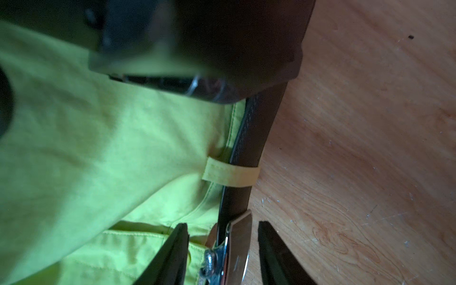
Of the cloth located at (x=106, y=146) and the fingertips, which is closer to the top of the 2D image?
the cloth located at (x=106, y=146)
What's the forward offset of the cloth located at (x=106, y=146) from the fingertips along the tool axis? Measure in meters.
~0.021 meters
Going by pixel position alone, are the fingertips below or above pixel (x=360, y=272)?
above
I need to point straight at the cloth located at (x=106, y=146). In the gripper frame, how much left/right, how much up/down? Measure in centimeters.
left: 7.0 centimeters / up: 4.2 centimeters
